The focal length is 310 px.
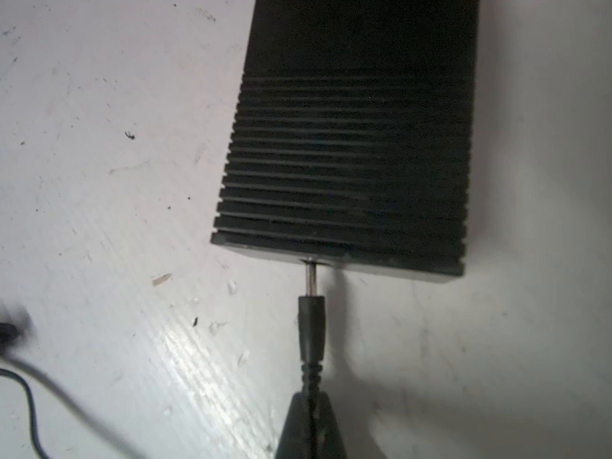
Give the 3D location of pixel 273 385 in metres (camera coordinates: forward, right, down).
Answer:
(0.103, -0.011, 0.049)

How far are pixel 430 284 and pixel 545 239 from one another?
35 mm

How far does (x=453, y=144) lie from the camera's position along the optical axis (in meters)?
0.077

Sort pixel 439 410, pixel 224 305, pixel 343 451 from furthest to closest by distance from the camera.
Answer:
pixel 224 305
pixel 439 410
pixel 343 451

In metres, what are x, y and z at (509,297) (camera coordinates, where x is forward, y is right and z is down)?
(0.090, 0.060, 0.019)

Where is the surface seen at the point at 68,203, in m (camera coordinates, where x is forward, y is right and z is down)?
(0.138, -0.103, -0.011)

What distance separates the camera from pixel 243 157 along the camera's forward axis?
0.299 feet

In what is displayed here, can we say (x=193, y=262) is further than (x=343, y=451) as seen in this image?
Yes

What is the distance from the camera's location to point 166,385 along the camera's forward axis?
0.112m

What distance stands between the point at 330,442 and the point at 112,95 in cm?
15.6

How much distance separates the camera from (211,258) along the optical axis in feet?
0.382

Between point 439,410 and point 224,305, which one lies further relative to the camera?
point 224,305

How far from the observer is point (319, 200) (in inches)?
3.26

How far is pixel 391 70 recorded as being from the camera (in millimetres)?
85

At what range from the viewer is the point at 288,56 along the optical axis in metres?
0.094

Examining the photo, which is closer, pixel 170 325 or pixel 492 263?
pixel 492 263

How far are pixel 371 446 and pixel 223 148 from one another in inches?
4.31

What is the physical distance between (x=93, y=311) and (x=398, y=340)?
11.7cm

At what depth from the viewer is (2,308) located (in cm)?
13.7

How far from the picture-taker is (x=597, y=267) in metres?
0.086

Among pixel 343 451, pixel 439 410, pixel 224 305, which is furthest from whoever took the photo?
pixel 224 305

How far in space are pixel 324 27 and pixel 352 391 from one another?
0.341 ft

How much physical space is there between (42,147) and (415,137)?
16.6cm
